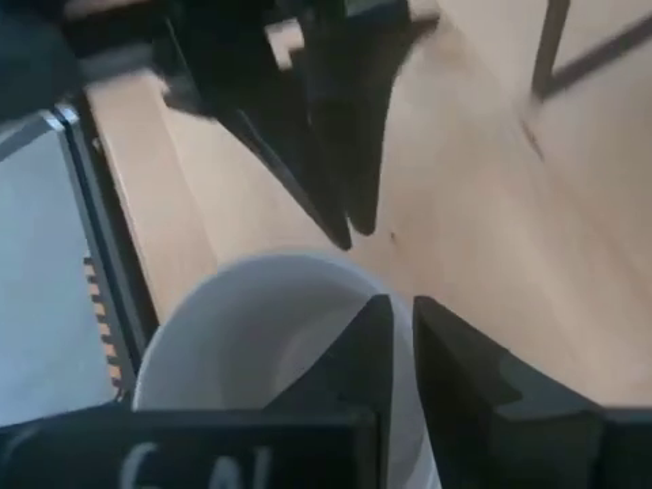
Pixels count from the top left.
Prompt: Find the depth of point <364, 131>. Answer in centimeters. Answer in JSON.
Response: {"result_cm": 15.6}

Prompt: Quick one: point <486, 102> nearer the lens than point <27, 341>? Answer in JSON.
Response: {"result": true}

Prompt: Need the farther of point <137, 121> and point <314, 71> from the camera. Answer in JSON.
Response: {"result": "point <137, 121>"}

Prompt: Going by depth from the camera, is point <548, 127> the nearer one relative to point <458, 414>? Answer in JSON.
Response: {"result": false}

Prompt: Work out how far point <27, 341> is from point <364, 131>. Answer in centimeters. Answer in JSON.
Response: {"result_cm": 159.1}

